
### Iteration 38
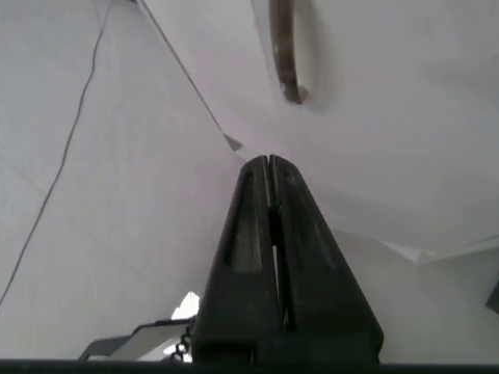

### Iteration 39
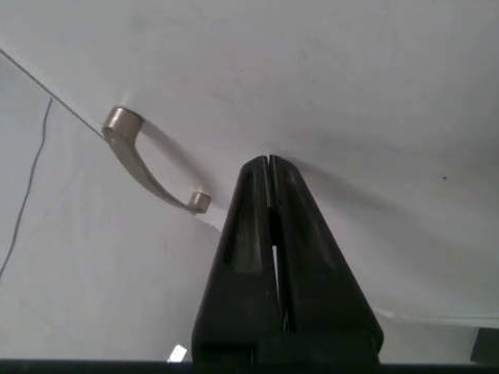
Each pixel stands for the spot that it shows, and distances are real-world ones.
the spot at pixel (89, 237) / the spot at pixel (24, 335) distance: 12.2 inches
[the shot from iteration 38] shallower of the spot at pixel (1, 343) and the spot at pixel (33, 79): The spot at pixel (1, 343)
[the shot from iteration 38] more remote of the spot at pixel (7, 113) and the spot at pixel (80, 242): The spot at pixel (7, 113)
